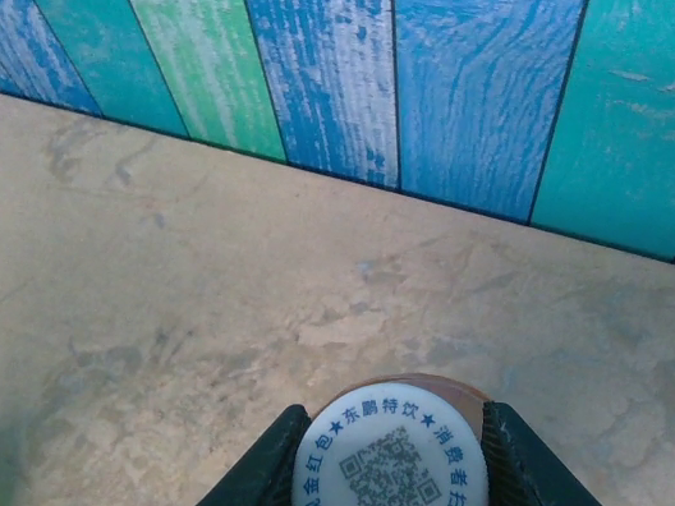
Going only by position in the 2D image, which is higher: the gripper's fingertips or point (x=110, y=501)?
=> The gripper's fingertips.
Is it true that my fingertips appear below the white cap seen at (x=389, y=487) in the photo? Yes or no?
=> No.
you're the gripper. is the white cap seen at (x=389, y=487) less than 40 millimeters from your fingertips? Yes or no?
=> Yes.
